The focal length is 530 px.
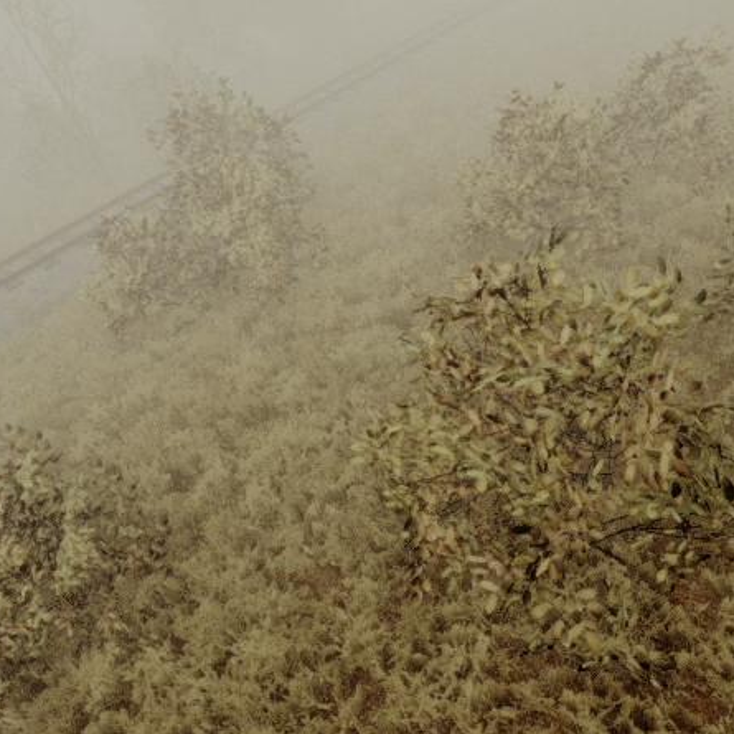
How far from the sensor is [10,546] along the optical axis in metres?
5.05

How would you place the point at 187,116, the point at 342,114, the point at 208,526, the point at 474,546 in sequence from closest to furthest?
1. the point at 474,546
2. the point at 208,526
3. the point at 187,116
4. the point at 342,114

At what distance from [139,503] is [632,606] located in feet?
18.1

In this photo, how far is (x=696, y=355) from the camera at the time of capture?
249 inches

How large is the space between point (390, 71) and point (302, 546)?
1925cm

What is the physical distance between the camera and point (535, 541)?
395cm

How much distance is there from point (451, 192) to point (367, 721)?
32.0 ft

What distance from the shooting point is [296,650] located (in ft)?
15.5

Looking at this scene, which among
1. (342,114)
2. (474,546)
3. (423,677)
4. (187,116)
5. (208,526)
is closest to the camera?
(423,677)

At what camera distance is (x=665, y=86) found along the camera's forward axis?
8.27 metres

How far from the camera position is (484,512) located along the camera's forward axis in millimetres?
5472

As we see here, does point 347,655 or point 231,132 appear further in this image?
point 231,132

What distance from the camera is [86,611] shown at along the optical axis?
5.75 metres

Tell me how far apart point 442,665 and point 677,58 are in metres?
9.32

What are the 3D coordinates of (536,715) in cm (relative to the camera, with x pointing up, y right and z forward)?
(-284, 138, 452)

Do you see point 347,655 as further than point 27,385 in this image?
No

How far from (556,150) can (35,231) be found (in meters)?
17.7

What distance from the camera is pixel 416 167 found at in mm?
12626

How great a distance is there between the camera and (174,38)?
23978 millimetres

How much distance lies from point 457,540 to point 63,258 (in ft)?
43.2

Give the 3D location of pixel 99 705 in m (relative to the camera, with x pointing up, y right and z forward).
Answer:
(-3.30, -2.63, 5.26)

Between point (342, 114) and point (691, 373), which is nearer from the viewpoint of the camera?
point (691, 373)

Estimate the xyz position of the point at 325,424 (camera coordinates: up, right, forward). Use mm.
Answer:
(-767, -575, 7205)
